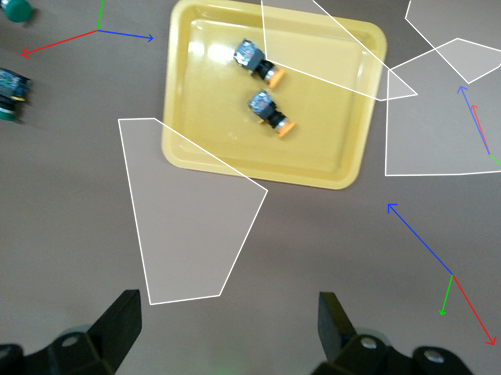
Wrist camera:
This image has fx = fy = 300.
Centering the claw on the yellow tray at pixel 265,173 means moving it 37 mm right and 44 mm up.
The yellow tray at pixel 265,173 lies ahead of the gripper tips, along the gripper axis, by 360 mm.
